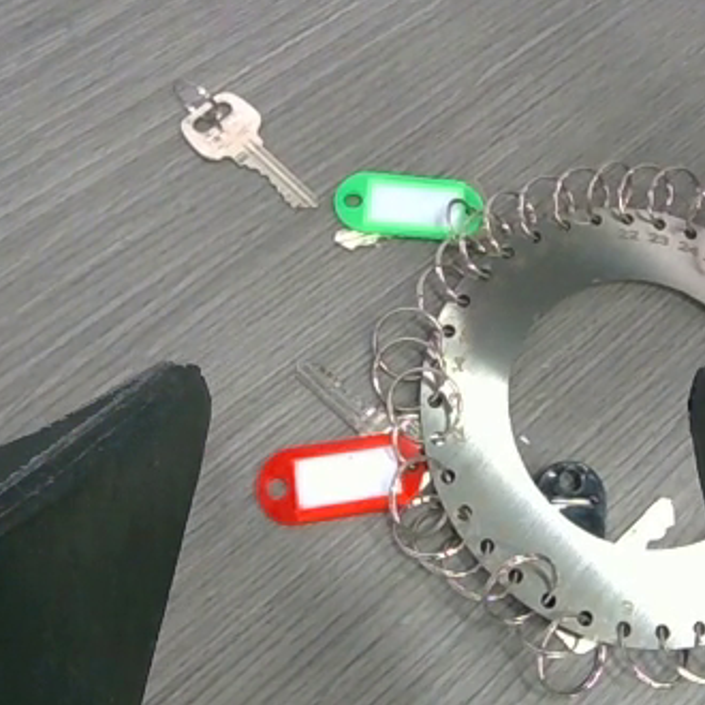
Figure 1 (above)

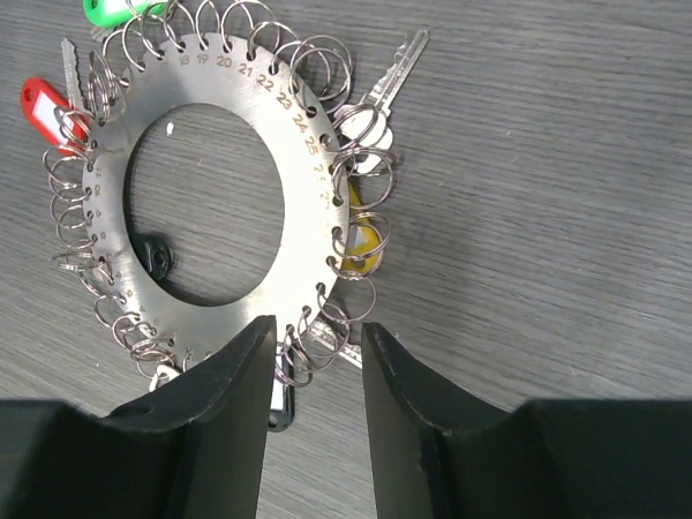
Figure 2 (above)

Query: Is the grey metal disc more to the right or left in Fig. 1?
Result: Right.
